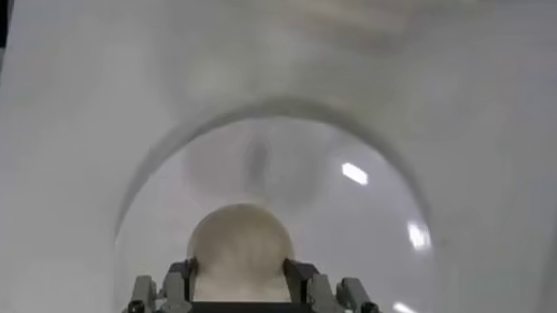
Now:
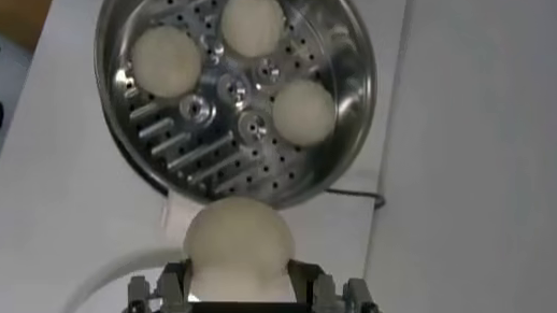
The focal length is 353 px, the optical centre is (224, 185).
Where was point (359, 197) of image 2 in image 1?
out of view
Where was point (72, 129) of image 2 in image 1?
out of view
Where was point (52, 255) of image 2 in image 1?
[112, 107]
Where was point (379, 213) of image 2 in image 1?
out of view
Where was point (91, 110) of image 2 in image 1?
out of view
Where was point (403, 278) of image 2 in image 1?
out of view
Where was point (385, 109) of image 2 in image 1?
out of view
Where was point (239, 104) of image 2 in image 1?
out of view
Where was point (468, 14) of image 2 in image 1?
out of view
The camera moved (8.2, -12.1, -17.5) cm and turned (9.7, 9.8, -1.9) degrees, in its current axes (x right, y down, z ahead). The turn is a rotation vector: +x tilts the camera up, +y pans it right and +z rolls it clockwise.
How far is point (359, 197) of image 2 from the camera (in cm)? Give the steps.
In image 1: out of view, so can't triangulate
Depth by eye ≈ 61.3 cm
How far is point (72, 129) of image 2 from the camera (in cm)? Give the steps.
In image 1: out of view, so can't triangulate
Depth by eye ≈ 51.6 cm
